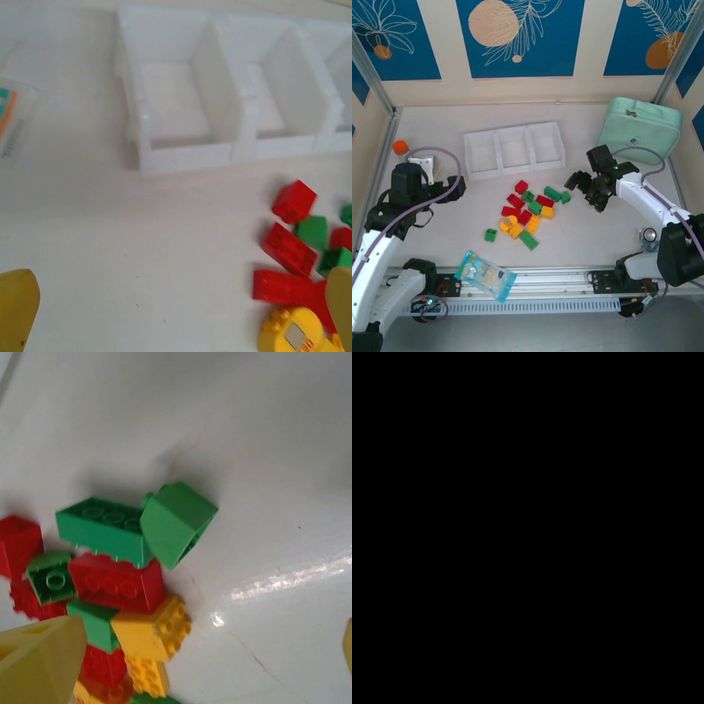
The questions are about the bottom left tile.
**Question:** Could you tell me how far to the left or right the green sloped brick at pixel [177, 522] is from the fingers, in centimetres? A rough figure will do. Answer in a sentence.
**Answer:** The lateral offset of the green sloped brick at pixel [177, 522] from the gripper fingertips is 2 cm left.

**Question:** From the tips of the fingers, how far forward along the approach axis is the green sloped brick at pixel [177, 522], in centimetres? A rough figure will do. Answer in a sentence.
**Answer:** The along-axis distance from the fingertips to the green sloped brick at pixel [177, 522] works out to 6 cm.

